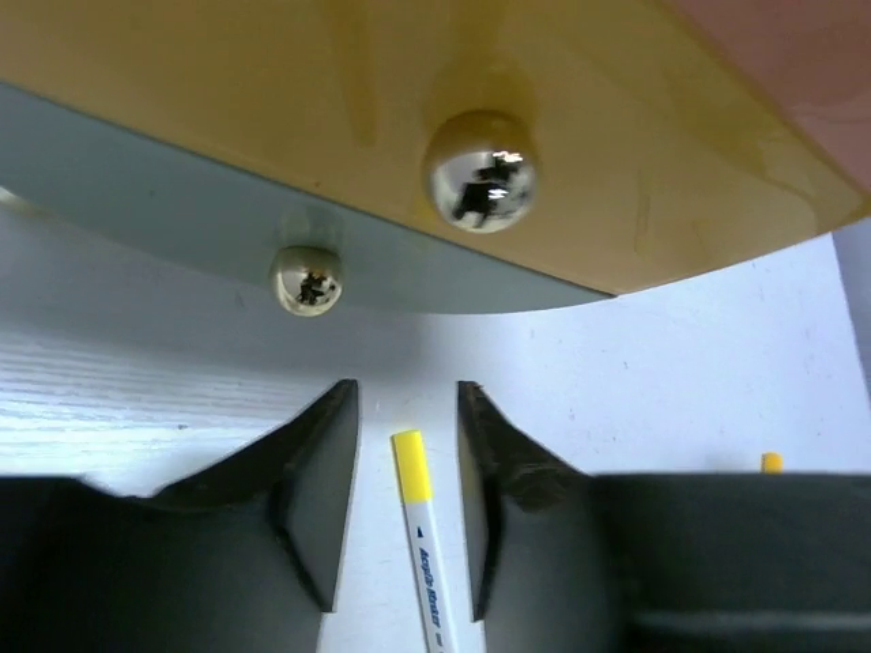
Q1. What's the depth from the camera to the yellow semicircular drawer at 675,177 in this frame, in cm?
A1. That's 11.8 cm.

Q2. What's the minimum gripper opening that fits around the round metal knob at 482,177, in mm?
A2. The round metal knob at 482,177: about 20 mm.

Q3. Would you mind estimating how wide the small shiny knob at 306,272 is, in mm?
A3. roughly 20 mm

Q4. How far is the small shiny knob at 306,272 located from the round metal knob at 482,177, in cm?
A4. 7.3 cm

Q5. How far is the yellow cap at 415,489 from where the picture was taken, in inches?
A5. 9.2 in or so.

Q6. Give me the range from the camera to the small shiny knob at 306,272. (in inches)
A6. Approximately 6.1 in.

